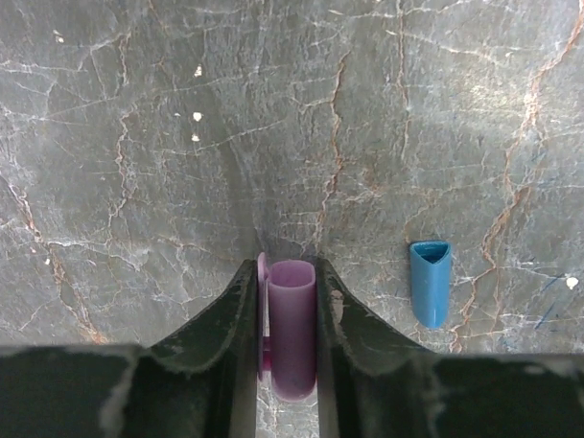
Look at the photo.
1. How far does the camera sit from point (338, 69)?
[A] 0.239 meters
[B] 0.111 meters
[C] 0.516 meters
B
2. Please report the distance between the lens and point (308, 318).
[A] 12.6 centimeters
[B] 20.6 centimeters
A
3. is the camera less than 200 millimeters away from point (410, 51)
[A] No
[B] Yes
B
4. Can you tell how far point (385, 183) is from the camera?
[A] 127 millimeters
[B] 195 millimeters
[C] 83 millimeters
A
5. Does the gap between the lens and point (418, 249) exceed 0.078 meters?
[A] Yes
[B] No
A
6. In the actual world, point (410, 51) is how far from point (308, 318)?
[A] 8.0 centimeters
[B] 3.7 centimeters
A
